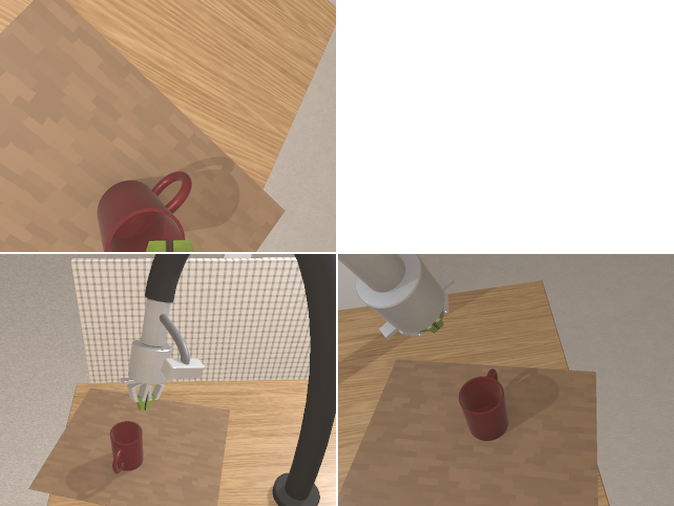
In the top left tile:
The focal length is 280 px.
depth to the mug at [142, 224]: 31cm.
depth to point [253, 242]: 37cm.
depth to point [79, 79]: 28cm.
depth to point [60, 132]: 28cm.
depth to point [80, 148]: 29cm.
